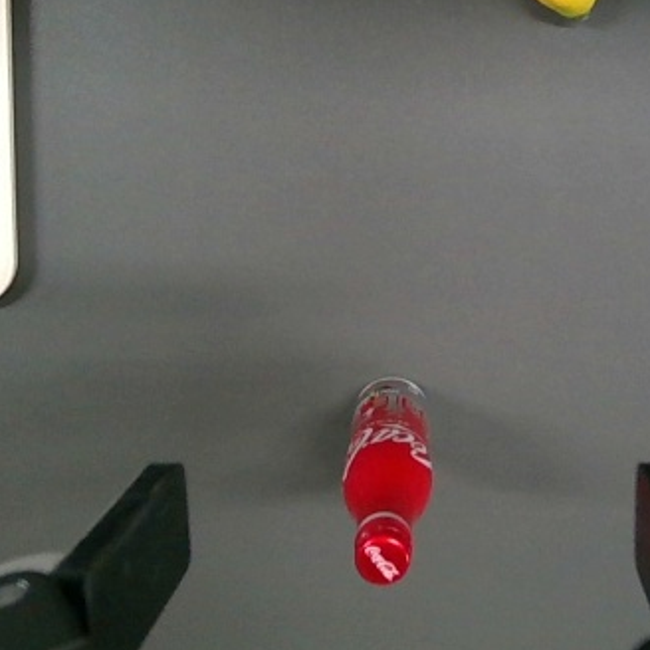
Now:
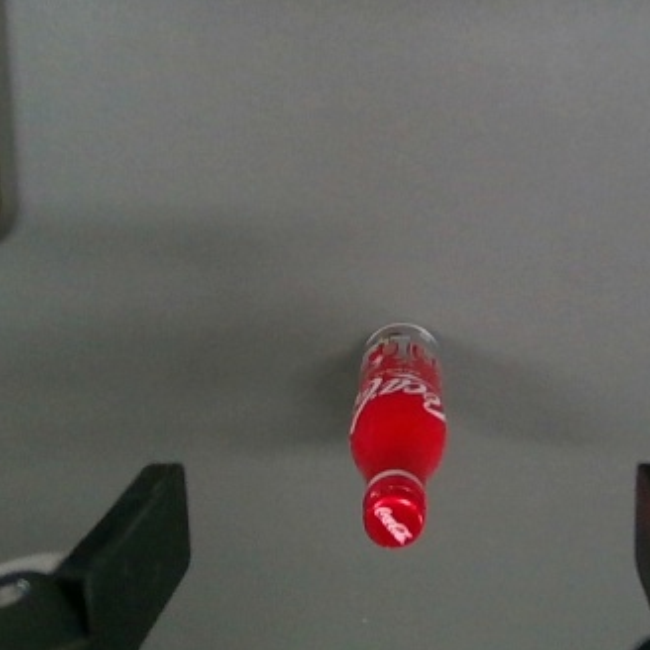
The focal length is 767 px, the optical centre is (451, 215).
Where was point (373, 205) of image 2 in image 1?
[365, 266]
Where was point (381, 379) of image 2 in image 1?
[372, 429]
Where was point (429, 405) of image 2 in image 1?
[416, 453]
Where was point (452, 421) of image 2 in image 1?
[439, 469]
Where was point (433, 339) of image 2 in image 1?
[420, 393]
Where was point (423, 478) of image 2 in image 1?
[410, 520]
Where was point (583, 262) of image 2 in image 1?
[560, 319]
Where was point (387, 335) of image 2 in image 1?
[378, 389]
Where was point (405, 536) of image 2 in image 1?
[393, 573]
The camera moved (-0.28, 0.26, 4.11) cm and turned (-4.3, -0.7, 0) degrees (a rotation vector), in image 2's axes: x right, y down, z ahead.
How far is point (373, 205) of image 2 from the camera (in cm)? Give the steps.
In image 1: (365, 266)
Lens distortion: small
Corrected for the turn = (365, 266) rotated by (4.3, 0.7, 0) degrees = (375, 208)
Parallax in y = 208 - 205 = 3 px, too small to triangulate
Estimated depth: about 48.6 cm
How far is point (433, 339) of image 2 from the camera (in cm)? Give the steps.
In image 1: (420, 393)
Lens distortion: small
Corrected for the turn = (420, 393) rotated by (4.3, 0.7, 0) degrees = (430, 333)
Parallax in y = 333 - 339 = -6 px, too small to triangulate
Estimated depth: about 50.7 cm
